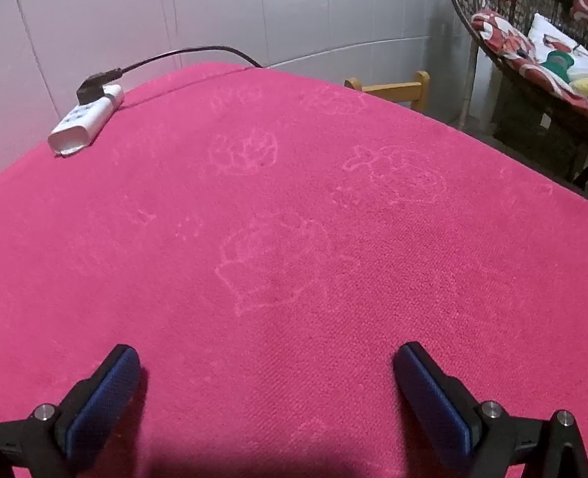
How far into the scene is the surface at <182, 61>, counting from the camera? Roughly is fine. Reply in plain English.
393 mm from the camera.
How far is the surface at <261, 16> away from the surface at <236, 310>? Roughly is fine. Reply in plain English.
approx 531 mm
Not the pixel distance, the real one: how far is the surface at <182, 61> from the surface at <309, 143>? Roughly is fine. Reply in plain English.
Straight line: 326 mm.
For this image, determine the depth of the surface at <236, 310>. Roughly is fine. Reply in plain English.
Estimated at 131 mm.
